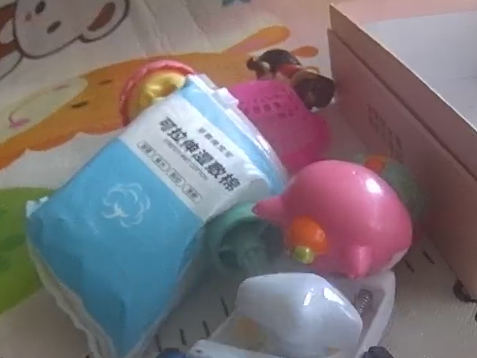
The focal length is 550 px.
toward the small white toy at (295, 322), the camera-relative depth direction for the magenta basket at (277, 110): closer
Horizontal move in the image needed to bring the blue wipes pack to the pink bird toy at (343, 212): right.
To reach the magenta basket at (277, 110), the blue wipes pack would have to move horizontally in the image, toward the right.
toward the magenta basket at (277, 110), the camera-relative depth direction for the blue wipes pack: farther
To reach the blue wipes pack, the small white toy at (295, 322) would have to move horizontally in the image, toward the left.
